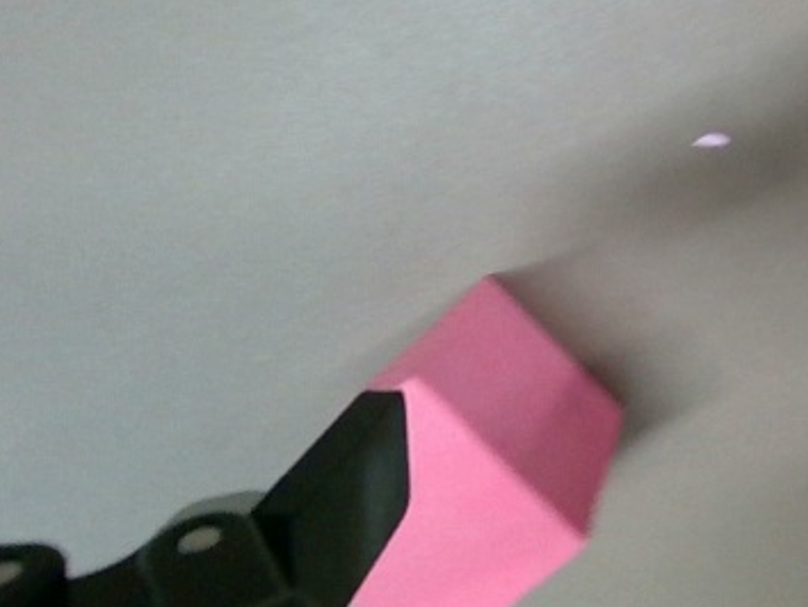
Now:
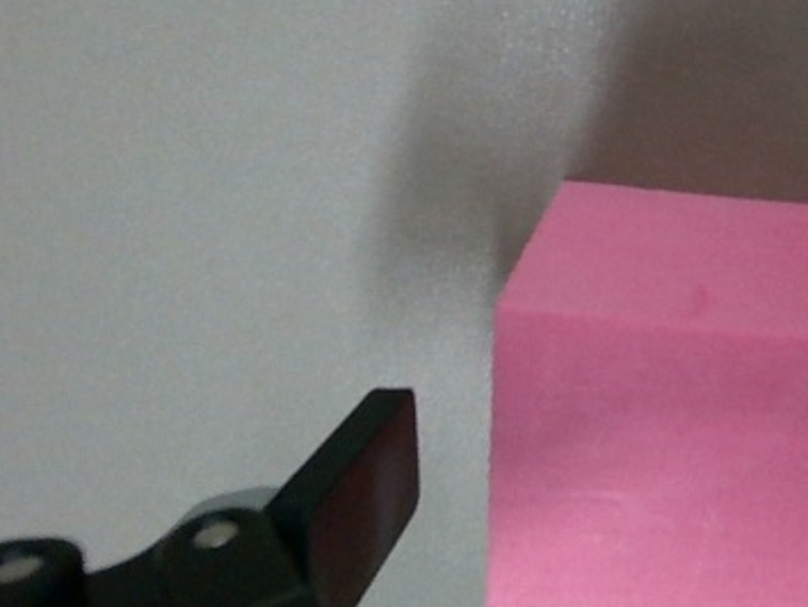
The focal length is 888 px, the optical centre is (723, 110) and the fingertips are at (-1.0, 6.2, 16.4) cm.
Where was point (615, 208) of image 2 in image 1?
[500, 324]
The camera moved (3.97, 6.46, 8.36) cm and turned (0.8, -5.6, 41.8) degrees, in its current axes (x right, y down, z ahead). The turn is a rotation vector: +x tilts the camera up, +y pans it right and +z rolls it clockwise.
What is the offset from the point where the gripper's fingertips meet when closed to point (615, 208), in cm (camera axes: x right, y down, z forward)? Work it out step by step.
In image 1: (500, 324)
Lens distortion: small
Corrected for the turn = (500, 324) rotated by (-0.8, 5.6, -41.8) degrees = (783, 398)
Shift in y = 398 - 208 = 190 px
Pixels from centre = 398 - 110 = 288 px
Depth = (focal length * move down - pixels from centre * move ahead) / shift = (888 * 6.46 - 288 * 8.36) / 190 = (5736.48 - 2407.68) / 190 = 3328.8 / 190 = 17.5 cm
Right of the camera = (x - centre x) * depth / focal length = (615 - 723) * 17.5 / 888 = -2.1 cm
Down from the camera = (y - centre y) * depth / focal length = (208 - 110) * 17.5 / 888 = 1.9 cm
Offset = (right, down, depth) - fingertips = (-2.1, 1.9, 17.5) - (-1.0, 6.2, 16.4) = (-1.1, -4.3, 1.1) cm
Would closing now pinch that exact spot? no
